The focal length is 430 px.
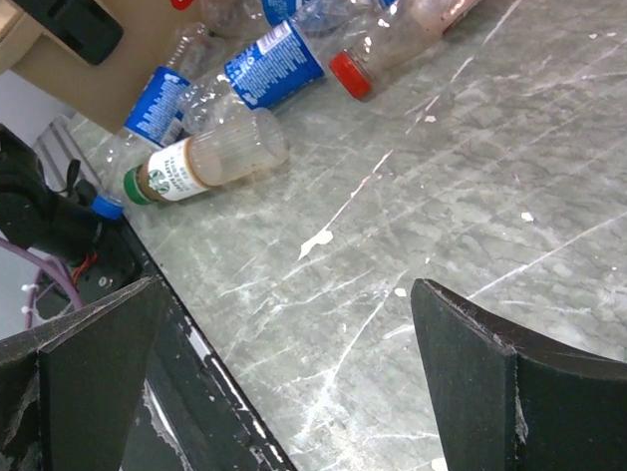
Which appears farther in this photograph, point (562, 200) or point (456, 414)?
point (562, 200)

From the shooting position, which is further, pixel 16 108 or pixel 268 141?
pixel 16 108

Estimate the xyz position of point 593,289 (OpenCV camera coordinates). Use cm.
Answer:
(15.8, 3.1, 24.7)

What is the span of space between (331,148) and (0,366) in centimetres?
33.1

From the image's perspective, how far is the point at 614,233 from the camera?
25.3cm

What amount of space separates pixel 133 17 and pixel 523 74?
1.284ft

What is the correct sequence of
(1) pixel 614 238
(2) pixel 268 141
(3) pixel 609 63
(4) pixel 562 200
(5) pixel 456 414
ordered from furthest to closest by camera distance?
1. (2) pixel 268 141
2. (3) pixel 609 63
3. (4) pixel 562 200
4. (1) pixel 614 238
5. (5) pixel 456 414

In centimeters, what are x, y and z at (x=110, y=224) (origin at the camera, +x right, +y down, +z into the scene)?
(-22.9, -1.3, 47.9)

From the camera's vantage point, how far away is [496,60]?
0.336 meters

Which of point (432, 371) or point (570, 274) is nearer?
point (432, 371)

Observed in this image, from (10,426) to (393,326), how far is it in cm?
24.6

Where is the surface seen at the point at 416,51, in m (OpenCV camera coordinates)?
(0.085, -0.153, 0.359)

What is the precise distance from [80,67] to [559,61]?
446mm

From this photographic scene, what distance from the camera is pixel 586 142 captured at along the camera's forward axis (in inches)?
11.06

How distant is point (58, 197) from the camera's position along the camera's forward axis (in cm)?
43.1

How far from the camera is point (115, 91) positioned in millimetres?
484

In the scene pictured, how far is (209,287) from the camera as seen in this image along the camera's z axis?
383mm

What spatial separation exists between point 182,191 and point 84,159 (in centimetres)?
26.0

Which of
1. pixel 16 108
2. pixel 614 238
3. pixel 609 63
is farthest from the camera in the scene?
pixel 16 108

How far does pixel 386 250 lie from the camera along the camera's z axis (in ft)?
1.037

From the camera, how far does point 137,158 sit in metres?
0.446

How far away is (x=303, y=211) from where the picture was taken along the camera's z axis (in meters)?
0.367

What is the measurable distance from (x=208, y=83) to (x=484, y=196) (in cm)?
27.1
